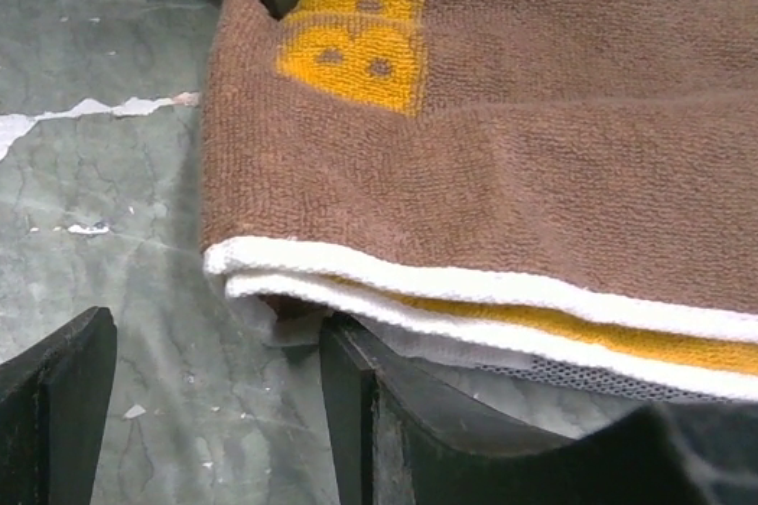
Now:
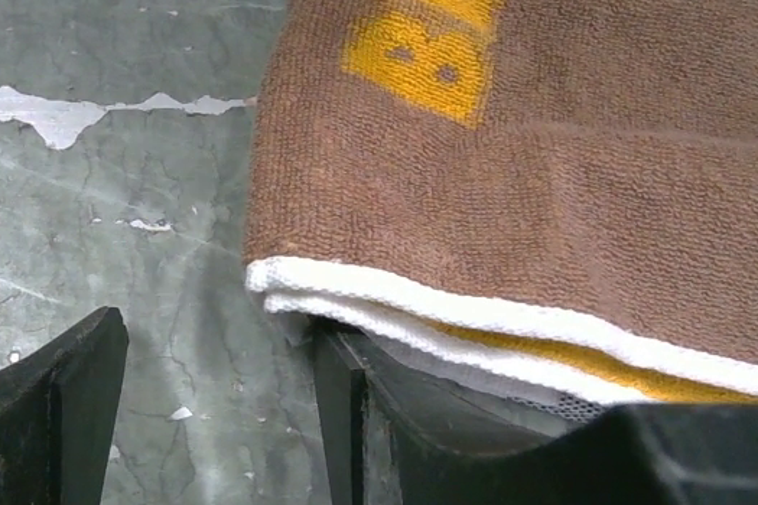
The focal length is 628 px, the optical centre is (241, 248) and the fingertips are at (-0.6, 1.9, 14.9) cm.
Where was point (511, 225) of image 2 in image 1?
[458, 199]
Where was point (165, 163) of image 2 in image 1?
[98, 167]
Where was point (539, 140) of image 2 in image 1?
[477, 115]
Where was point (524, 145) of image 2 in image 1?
[464, 121]
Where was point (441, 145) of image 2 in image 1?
[383, 130]
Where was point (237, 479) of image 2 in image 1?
[196, 470]
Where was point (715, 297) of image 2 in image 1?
[662, 248]
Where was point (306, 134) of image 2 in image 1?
[252, 123]
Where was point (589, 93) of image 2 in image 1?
[523, 70]
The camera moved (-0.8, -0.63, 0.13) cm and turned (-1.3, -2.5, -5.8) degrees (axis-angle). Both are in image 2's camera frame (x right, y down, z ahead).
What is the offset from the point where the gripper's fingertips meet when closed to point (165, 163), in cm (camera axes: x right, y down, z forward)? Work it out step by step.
Match in image 1: (98, 167)
Lens distortion: small
Corrected for the turn = (98, 167) rotated by (1.3, 2.5, 5.8) degrees = (136, 141)
Shift in x = 136 − 165 = -29 px
Pixels from centre = 136 − 241 = -105 px
Depth = (focal length × move right − pixels from centre × move ahead) ÷ shift = (628 × (-0.8) − (-105) × 0.13) ÷ (-29) = (-502.4 − (-13.65)) ÷ (-29) = -488.75 ÷ (-29) = 16.9 cm
Right of the camera = (x − centre x) × depth ÷ focal length = (165 − 241) × 16.9 ÷ 628 = -2.0 cm
Down from the camera = (y − centre y) × depth ÷ focal length = (163 − 248) × 16.9 ÷ 628 = -2.3 cm
From the fingertips = (right, down, depth) − fingertips = (-2.0, -2.3, 16.9) − (-0.6, 1.9, 14.9) = (-1.4, -4.2, 2.0) cm
Between the fingers? no
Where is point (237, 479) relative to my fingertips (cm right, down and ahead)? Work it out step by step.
Match in image 1: (196, 470)
Lens distortion: small
Corrected for the turn = (196, 470) rotated by (1.3, 2.5, 5.8) degrees = (202, 449)
Shift in x = 202 − 237 = -35 px
Pixels from centre = 202 − 241 = -39 px
Depth = (focal length × move right − pixels from centre × move ahead) ÷ shift = (628 × (-0.8) − (-39) × 0.13) ÷ (-35) = (-502.4 − (-5.07)) ÷ (-35) = -497.33 ÷ (-35) = 14.2 cm
Right of the camera = (x − centre x) × depth ÷ focal length = (237 − 241) × 14.2 ÷ 628 = -0.1 cm
Down from the camera = (y − centre y) × depth ÷ focal length = (479 − 248) × 14.2 ÷ 628 = 5.2 cm
From the fingertips = (right, down, depth) − fingertips = (-0.1, 5.2, 14.2) − (-0.6, 1.9, 14.9) = (0.5, 3.3, -0.7) cm
Between the fingers? maybe
